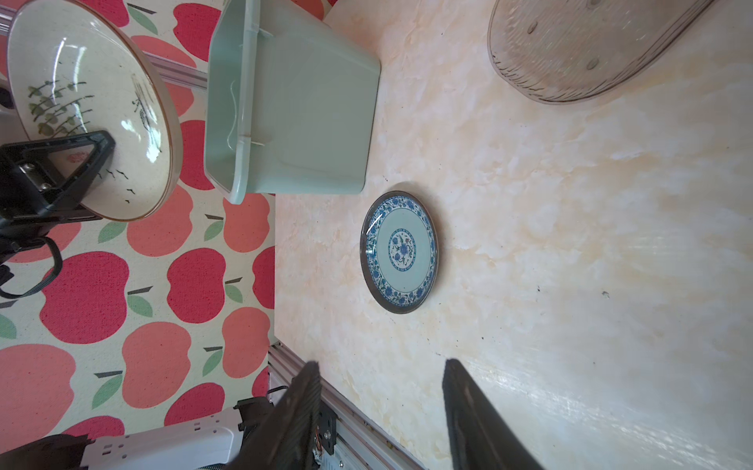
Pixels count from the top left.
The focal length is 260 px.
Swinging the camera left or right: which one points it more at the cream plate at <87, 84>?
left
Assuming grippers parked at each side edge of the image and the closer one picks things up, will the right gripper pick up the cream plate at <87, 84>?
no
